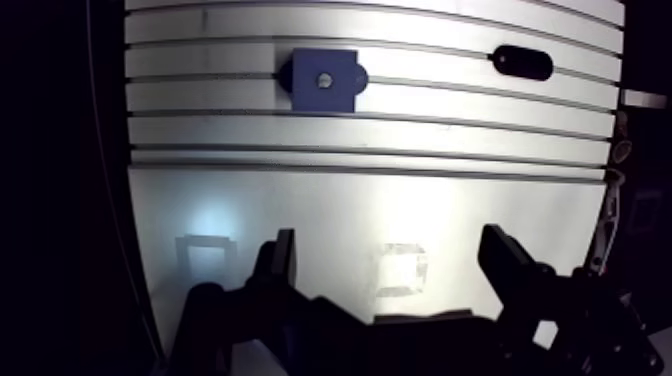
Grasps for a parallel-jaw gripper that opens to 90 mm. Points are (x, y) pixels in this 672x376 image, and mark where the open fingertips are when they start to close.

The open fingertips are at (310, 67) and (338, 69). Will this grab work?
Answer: No

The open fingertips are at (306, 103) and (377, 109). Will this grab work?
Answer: No

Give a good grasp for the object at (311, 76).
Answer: [[287, 79], [360, 81]]

